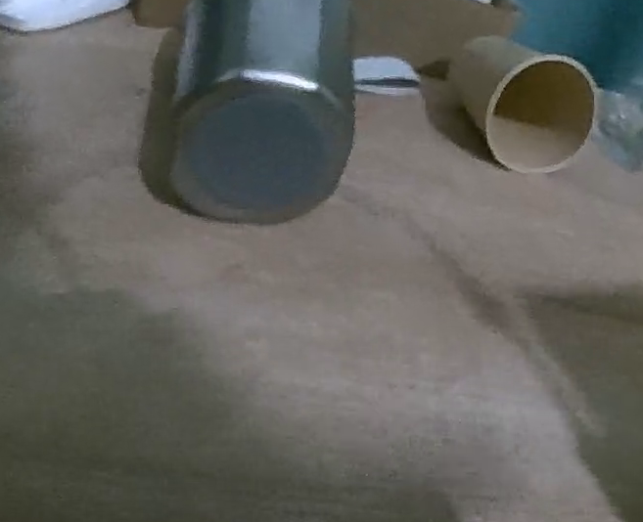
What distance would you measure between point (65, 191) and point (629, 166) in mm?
352

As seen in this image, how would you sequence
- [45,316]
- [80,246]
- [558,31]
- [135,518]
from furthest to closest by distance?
[558,31], [80,246], [45,316], [135,518]

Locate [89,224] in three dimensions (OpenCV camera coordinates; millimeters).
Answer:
(-90, -18, 222)

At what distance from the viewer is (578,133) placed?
12.70 inches

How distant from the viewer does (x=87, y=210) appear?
228 mm

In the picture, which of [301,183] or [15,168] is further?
[15,168]

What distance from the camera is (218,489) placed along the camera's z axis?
15.0cm

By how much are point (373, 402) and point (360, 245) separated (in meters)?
0.077

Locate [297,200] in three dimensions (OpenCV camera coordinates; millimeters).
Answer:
(-10, -23, 229)

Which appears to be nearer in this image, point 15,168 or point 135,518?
point 135,518

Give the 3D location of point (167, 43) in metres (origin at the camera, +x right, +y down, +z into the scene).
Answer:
(-0.104, -0.145, 0.369)

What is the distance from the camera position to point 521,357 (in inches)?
8.27

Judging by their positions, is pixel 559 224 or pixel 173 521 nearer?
pixel 173 521

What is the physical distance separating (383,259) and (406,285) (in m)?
0.016

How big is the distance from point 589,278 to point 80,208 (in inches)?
8.83

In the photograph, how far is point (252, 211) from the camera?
230 mm

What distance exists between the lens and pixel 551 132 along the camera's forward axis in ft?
1.093

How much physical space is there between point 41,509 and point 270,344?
0.290 feet

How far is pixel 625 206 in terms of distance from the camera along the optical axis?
0.330 meters

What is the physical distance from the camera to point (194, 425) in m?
0.164

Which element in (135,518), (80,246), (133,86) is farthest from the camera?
(133,86)

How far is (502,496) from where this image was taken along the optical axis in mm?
162

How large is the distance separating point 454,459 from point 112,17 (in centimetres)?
38.6
